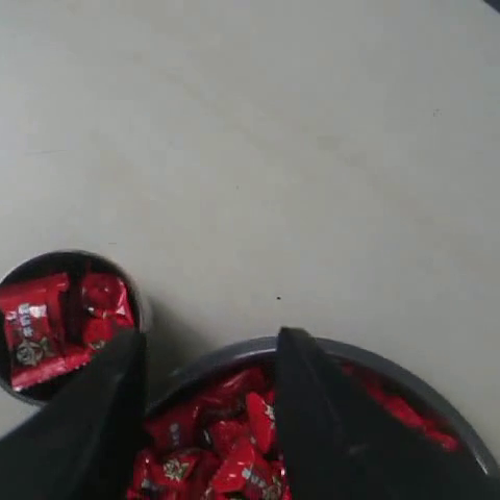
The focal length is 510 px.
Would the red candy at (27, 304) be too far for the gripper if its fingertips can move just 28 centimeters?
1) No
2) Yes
1
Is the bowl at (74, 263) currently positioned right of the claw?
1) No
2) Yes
1
